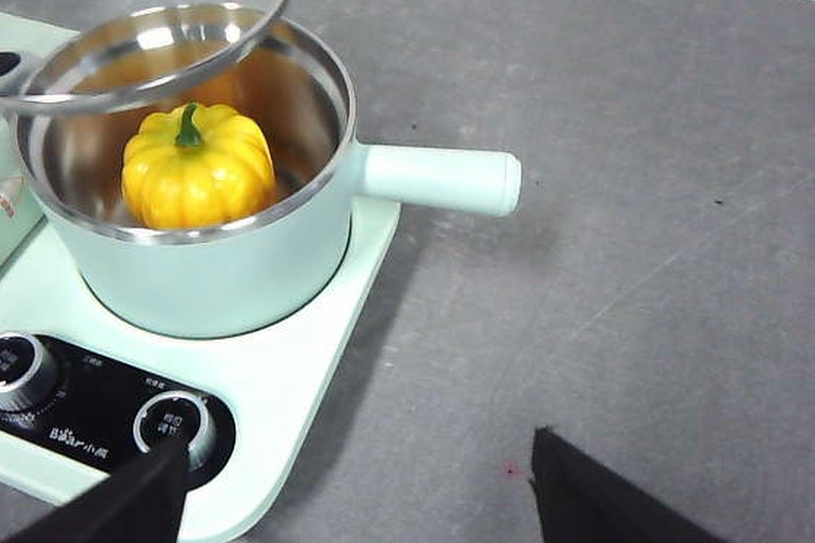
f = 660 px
Question: Say how the jaws should travel, in their own frame, to arrive at the pumpkin.
Answer: left 0.082 m; up 0.012 m; forward 0.233 m

Question: I want to know the distance between the gripper fingertips and the steamer.
Answer: 0.185 m

